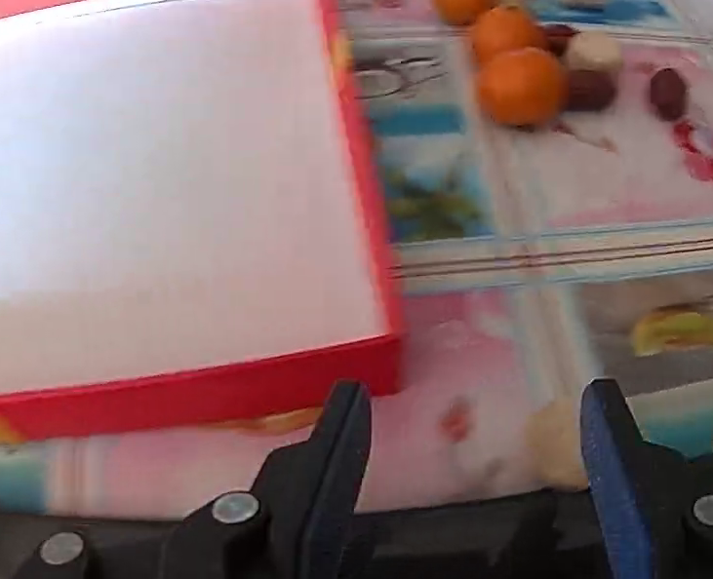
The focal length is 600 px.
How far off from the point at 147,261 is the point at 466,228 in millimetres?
109

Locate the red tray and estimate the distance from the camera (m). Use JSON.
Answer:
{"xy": [90, 414], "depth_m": 0.149}

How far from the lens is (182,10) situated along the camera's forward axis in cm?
29.3

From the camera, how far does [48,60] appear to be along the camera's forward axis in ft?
0.884

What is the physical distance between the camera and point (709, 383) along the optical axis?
15.8 centimetres

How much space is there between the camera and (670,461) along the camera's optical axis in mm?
81

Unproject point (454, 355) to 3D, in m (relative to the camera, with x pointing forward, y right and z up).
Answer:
(0.173, 0.028, -0.019)

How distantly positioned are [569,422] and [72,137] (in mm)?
222

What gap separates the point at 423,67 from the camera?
262 mm

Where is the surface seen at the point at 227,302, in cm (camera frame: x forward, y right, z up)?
(18.3, -4.0, -0.4)

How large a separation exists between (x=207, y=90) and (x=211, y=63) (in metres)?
0.021

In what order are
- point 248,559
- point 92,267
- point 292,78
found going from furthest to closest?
point 292,78 > point 92,267 > point 248,559

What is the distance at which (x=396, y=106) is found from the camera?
0.805 ft

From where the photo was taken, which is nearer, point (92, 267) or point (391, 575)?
point (391, 575)

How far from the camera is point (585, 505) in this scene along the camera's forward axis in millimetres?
140

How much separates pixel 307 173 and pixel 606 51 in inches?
5.78

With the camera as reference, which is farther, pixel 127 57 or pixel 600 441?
pixel 127 57

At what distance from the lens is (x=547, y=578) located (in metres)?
0.131
